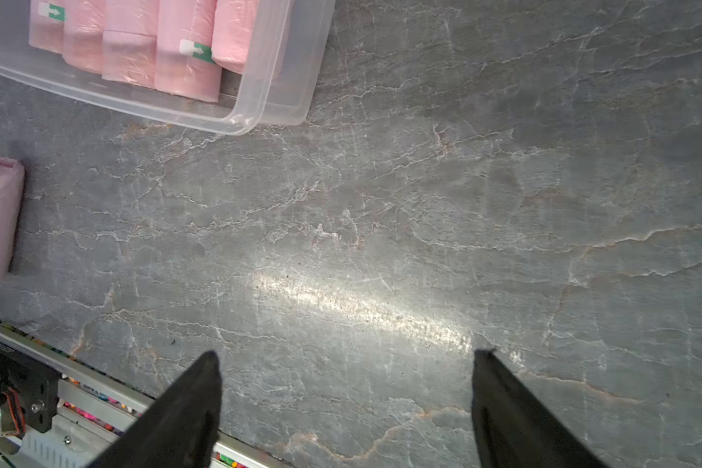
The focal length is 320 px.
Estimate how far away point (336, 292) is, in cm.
25.4
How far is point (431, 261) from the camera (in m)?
0.230
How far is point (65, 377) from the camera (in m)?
0.367
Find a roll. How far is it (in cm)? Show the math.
Pixel: (189, 75)
Edge pixels: (159, 2), (216, 5)
Span in the image = √((216 - 159)² + (5 - 2)²) = 57 px
Actual span ≈ 4.1 cm
Distance = focal length · actual span / span in the image = 320 · 4.1 / 57 = 23.0 cm
